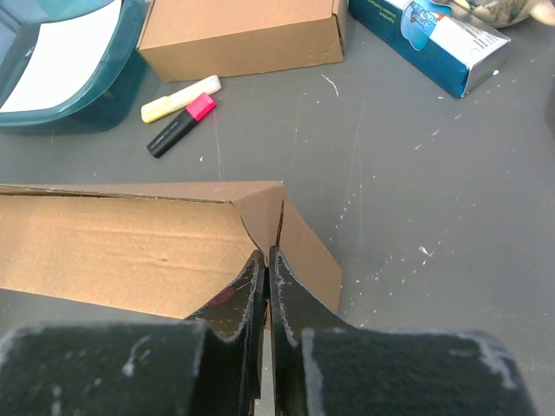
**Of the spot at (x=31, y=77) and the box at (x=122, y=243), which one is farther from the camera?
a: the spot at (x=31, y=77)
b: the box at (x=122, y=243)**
a

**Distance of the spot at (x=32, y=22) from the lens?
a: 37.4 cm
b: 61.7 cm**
b

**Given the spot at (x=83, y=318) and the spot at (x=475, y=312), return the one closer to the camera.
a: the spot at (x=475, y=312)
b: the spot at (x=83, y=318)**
a

